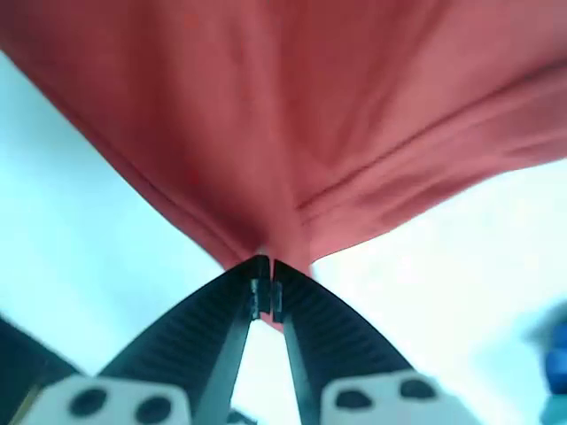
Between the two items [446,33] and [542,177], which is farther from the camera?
[542,177]

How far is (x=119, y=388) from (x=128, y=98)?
0.108 meters

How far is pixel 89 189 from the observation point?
0.580 feet

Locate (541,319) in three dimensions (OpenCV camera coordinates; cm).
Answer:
(12.5, 5.3, 20.0)

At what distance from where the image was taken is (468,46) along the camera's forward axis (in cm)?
12.8

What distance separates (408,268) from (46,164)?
16.7 centimetres

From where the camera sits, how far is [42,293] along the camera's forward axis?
0.216 m

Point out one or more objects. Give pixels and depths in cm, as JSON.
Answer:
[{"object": "red shirt", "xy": [292, 116], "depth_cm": 14.6}]

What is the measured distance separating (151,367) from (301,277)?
2.21 inches

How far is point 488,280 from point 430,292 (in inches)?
1.06

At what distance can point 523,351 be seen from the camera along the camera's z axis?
214 millimetres

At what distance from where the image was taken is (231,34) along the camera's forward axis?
129 mm

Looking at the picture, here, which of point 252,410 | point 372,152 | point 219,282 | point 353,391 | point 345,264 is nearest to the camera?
point 353,391

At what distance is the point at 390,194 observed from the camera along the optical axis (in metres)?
0.159

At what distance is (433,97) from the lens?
0.454 feet

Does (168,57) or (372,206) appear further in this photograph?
(372,206)

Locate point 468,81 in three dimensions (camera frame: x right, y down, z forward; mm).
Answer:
(60, -44, 136)

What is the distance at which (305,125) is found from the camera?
5.80 inches
